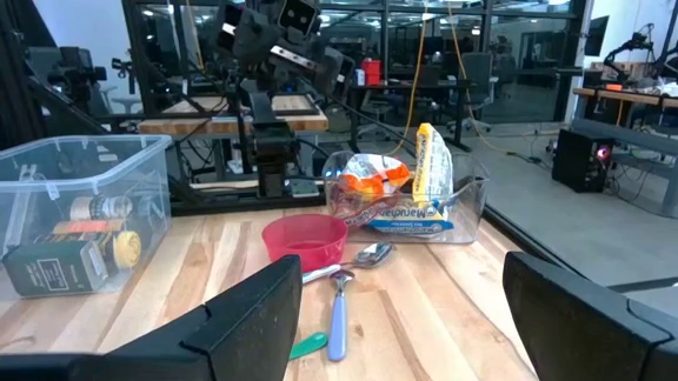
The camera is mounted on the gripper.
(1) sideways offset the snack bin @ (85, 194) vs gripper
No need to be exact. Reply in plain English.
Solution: To line the gripper up with the snack bin @ (85, 194), it needs to move 33 cm left.
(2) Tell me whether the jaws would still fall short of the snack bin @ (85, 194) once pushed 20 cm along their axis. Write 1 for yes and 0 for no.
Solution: 1
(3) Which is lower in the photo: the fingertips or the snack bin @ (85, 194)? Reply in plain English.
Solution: In the photo, the fingertips appear lower than the snack bin @ (85, 194).
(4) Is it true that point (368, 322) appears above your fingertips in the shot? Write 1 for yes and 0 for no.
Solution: 0.
